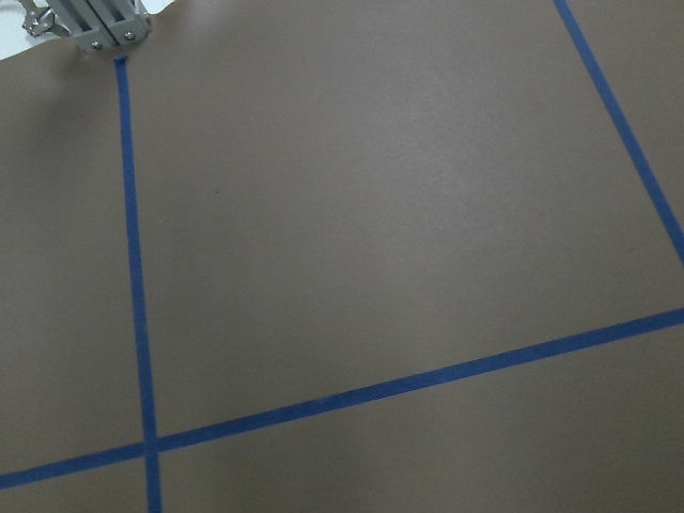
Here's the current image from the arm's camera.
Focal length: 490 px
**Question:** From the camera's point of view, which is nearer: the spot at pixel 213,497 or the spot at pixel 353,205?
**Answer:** spot at pixel 213,497

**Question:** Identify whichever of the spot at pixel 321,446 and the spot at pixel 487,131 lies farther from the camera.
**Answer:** spot at pixel 487,131

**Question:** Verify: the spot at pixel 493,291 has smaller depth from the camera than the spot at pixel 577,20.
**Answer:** Yes

